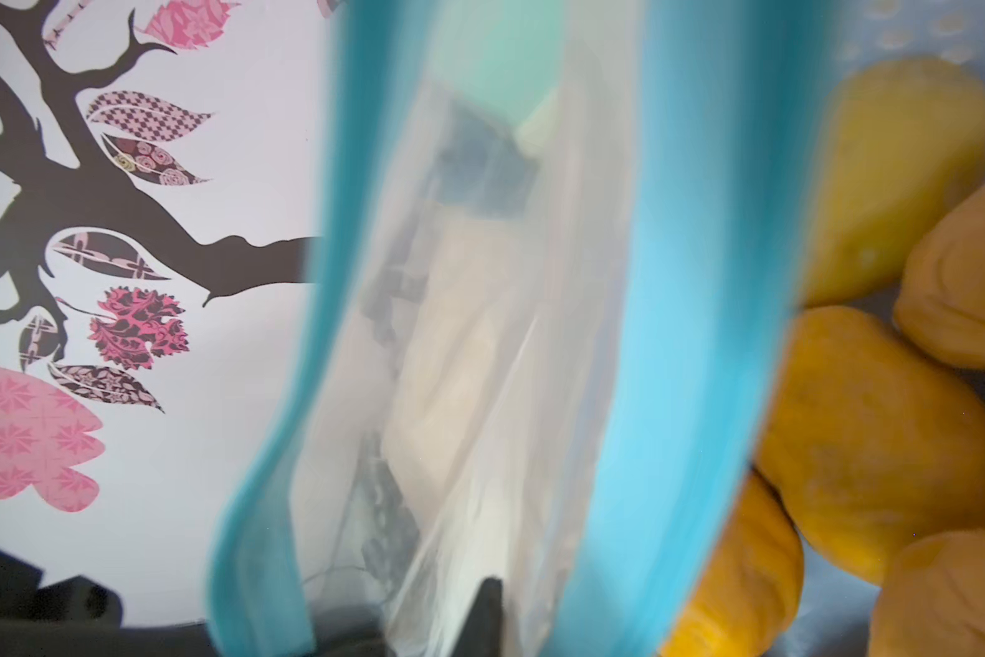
> Distance from the jaw tips to the potatoes at pixel (877, 439) along the approach axis, in inches?
Approximately 1.5 inches.
> Where does the potatoes at pixel (877, 439) sit, left or right, with respect to the gripper?
Right.
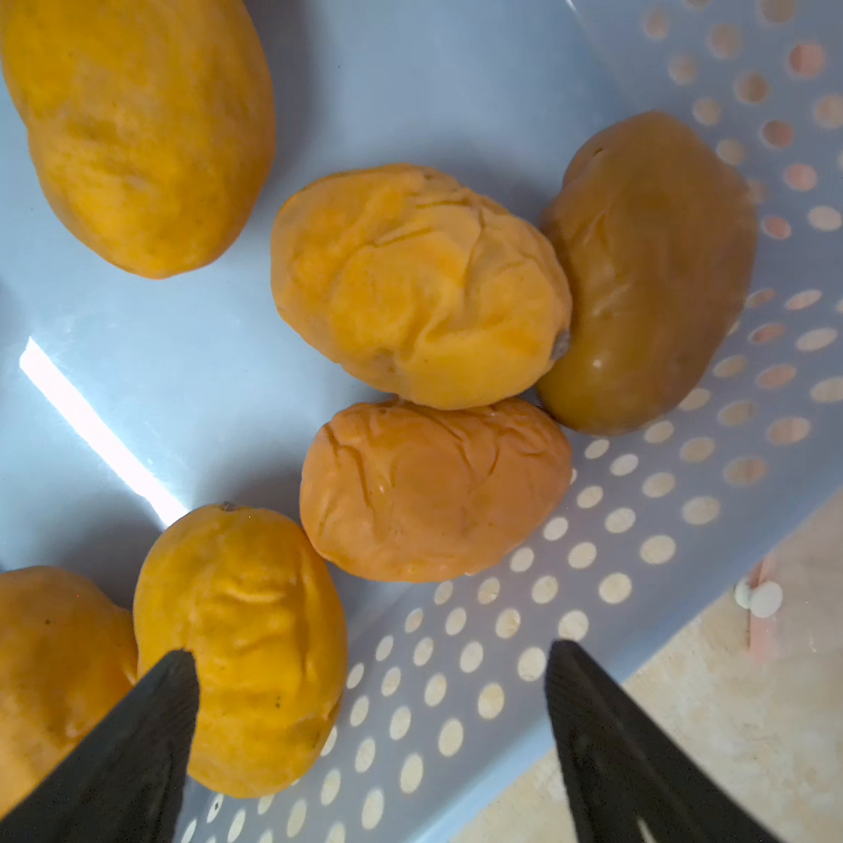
> Distance from the jaw tips to the potato along the approach axis, in inches?
Approximately 1.3 inches.
> Where does the potato sit, left or right, with respect to the gripper?
Left.
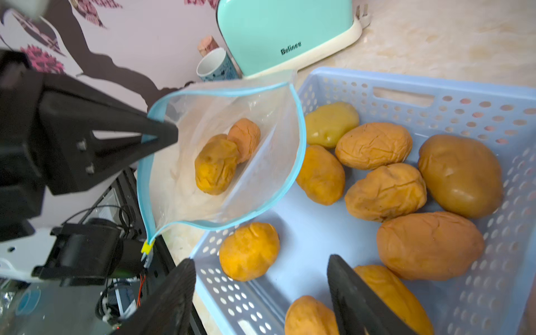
> Distance from the jaw tips to the basket at pixel (478, 116) along the approach axis, in inches?
Approximately 5.5 inches.
> Where does the basket at pixel (478, 116) sit, left or right, with respect to the gripper?
Right.
